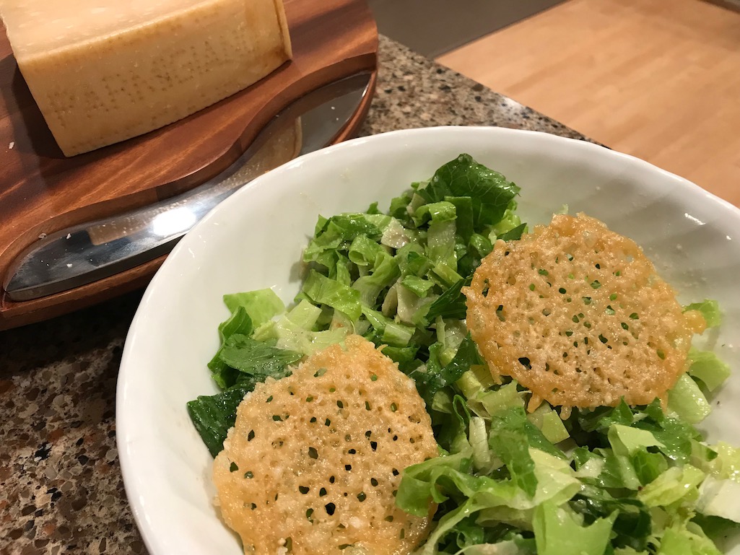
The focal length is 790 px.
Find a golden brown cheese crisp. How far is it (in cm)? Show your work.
Pixel: (579, 317)
Edges: (474, 274), (685, 359)
Apparent size = sqrt((685 - 474)^2 + (359 - 274)^2) = 227 px
Real size ≈ 8.7 cm
Distance from the camera = focal length * real size / apparent size = 790 * 8.7 / 227 = 30.3 cm
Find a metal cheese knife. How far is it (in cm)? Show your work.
Pixel: (181, 209)
Edges: (12, 298), (367, 91)
Apparent size = sqrt((367 - 12)^2 + (298 - 91)^2) = 411 px
Real size ≈ 18.8 cm
Distance from the camera = focal length * real size / apparent size = 790 * 18.8 / 411 = 36.1 cm
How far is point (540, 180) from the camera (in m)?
0.356
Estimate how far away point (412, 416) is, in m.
0.288
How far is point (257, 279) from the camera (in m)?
0.336
